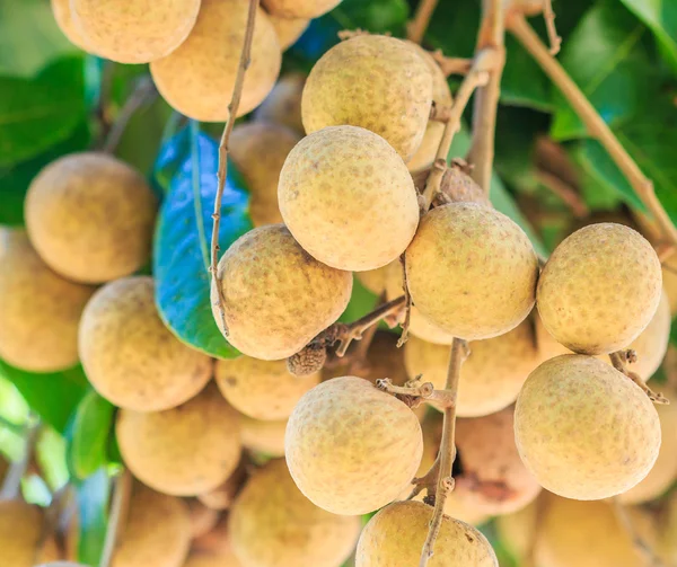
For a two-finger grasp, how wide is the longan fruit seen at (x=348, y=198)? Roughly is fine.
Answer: 25 mm.
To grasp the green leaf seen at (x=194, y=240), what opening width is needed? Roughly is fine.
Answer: 19 mm.
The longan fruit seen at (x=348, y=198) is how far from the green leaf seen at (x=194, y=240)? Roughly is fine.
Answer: 70 mm.
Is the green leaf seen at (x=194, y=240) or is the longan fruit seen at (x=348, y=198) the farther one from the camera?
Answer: The green leaf.
